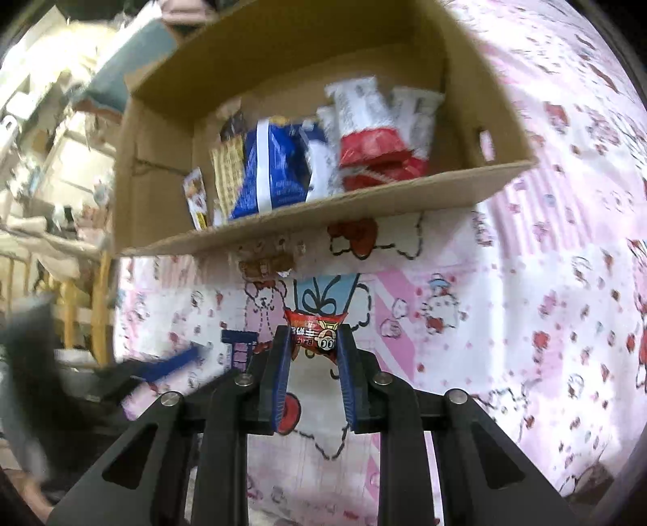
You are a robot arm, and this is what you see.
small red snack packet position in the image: (314,333)
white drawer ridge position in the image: not in frame
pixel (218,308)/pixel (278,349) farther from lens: pixel (218,308)
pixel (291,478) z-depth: 146 mm
